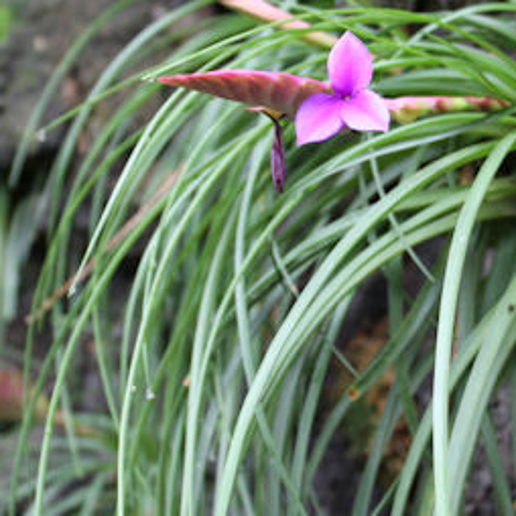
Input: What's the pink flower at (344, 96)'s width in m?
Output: Around 0.037 metres, I'd say.
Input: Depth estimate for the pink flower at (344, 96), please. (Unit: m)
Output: Maybe 0.538 metres.
